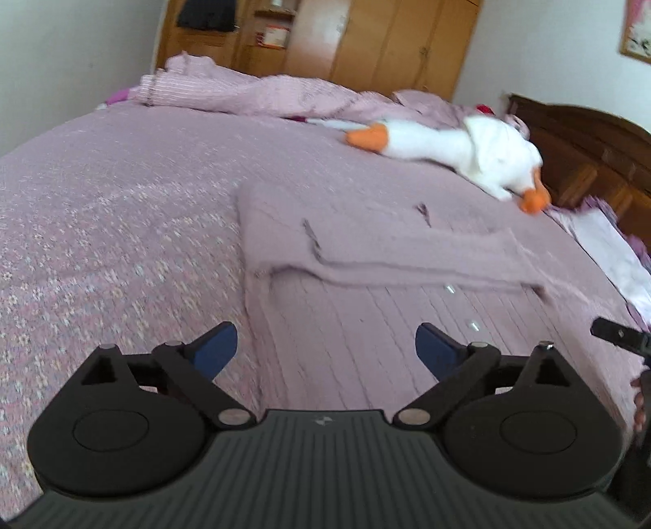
crumpled blanket position in the image: (252, 94)
far object the spot at pixel (454, 297) vs the spot at pixel (504, 228): the spot at pixel (504, 228)
farther object (the plush goose | the spot at pixel (272, 335)): the plush goose
